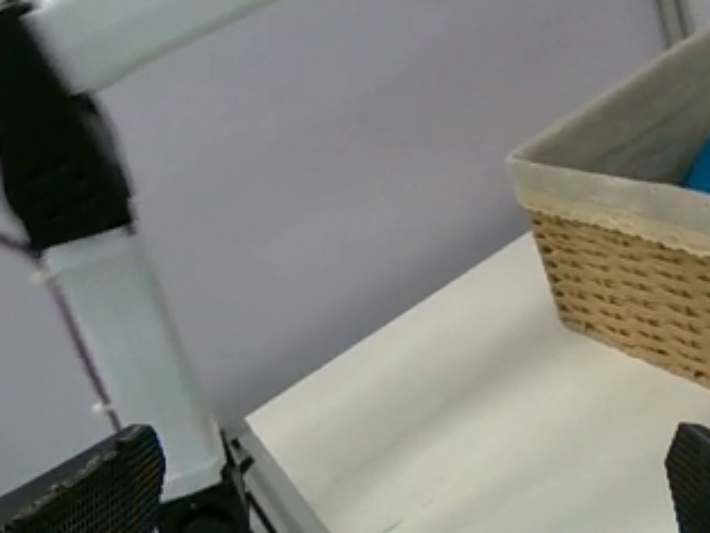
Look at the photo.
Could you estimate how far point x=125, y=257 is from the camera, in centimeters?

53.5 centimeters

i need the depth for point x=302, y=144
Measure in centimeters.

93.1 centimeters

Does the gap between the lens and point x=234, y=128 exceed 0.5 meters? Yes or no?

Yes

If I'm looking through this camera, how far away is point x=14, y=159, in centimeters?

49.3 centimeters

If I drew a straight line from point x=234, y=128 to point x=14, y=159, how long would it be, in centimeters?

41.7 centimeters

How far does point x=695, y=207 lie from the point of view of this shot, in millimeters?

586 millimeters

